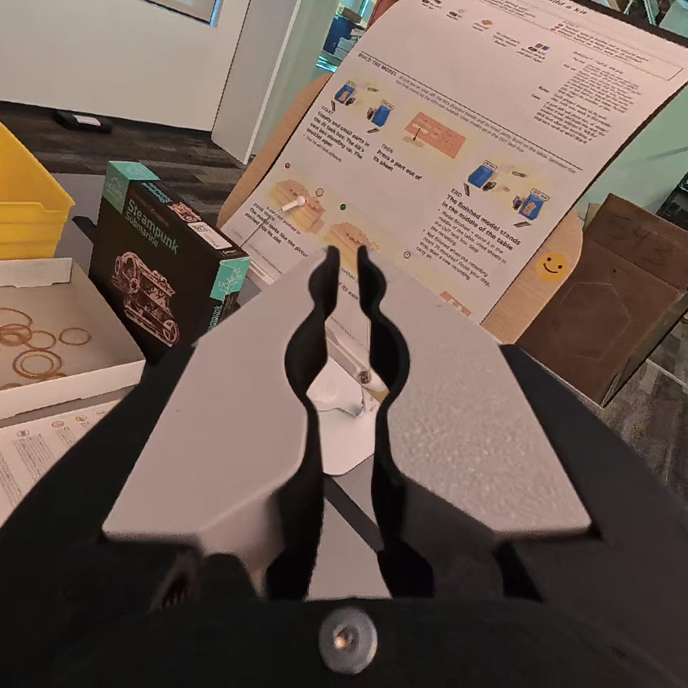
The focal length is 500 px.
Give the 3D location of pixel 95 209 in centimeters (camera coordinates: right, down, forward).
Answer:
(-37.7, -21.1, 74.6)

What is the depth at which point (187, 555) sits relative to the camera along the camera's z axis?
0.066m

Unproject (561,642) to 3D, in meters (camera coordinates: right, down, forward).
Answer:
(0.022, 0.029, 0.053)

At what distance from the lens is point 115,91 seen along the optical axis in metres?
2.924

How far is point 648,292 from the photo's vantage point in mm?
2360

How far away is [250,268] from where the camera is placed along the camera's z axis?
497mm

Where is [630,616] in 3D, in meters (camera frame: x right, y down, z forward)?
(0.032, 0.030, 0.058)

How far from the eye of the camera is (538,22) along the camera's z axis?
0.452m

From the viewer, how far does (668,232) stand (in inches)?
88.60

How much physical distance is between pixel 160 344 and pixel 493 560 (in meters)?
0.503

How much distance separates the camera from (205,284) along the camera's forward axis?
17.92 inches

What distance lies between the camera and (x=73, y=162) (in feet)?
8.039

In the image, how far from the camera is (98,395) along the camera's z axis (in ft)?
1.611
